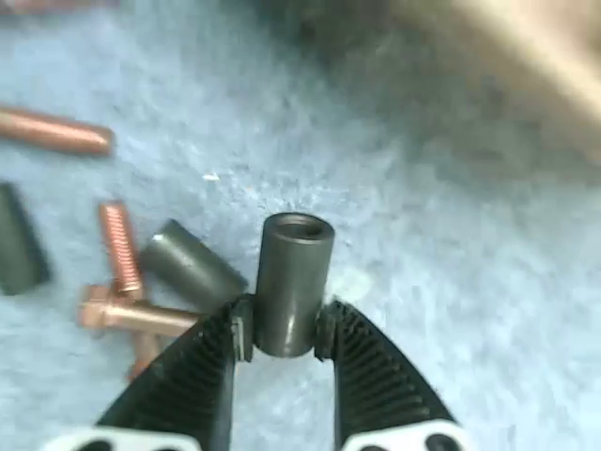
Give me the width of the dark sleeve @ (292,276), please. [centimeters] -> 1.8 centimeters
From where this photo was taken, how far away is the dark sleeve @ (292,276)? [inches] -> 4.1 inches
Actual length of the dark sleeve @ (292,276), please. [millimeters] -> 39 millimeters
